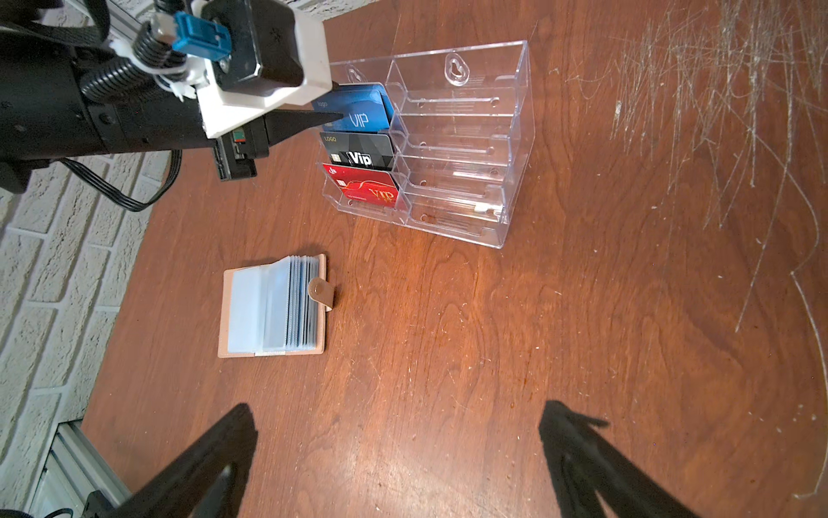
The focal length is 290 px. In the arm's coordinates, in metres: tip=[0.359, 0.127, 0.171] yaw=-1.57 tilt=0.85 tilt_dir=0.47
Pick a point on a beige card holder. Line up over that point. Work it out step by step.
Beige card holder: pixel (275, 307)
Spot straight below the gripper: (493, 374)
Offset right in the picture ≈ -0.229 m
Offset up in the picture ≈ 0.056 m
Picture right, in the arm's axes = (cos(yaw), sin(yaw)) = (cos(-1.57), sin(-1.57)) = (0.001, -1.000)
Picture up, in the arm's axes = (-sin(yaw), cos(yaw)) = (1.000, 0.001)
Move = offset right × picture right + offset up × picture up = -0.229 × (0.001, -1.000) + 0.056 × (1.000, 0.001) = (0.056, 0.229) m
Target = tip + move = (0.359, 0.127) + (0.056, 0.229) = (0.415, 0.356) m
Length of the move = √(0.056² + 0.229²) = 0.236 m
Lined up to begin with (within 0.02 m)? 0.236 ≥ 0.02, so no
